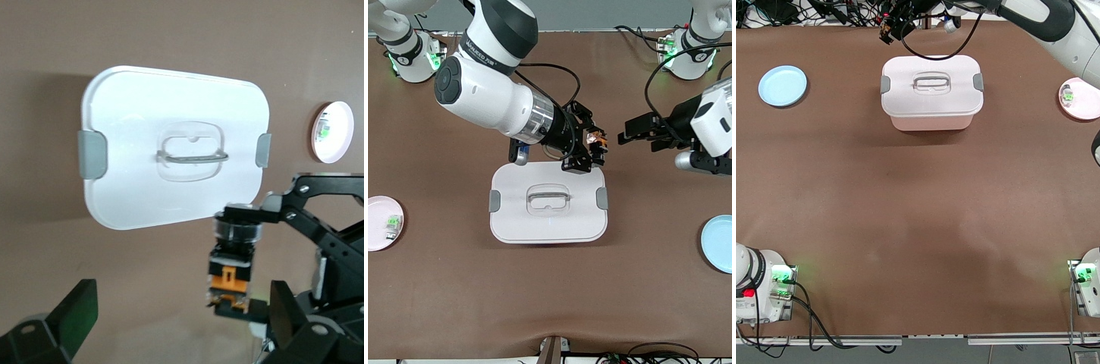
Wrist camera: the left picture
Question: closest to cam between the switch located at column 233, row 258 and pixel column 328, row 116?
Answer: switch located at column 233, row 258

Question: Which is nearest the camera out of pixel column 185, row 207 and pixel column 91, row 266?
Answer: pixel column 185, row 207

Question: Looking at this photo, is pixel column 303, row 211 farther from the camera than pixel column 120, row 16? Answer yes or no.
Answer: No

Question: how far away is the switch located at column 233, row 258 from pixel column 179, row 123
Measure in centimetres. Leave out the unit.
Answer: 28.9

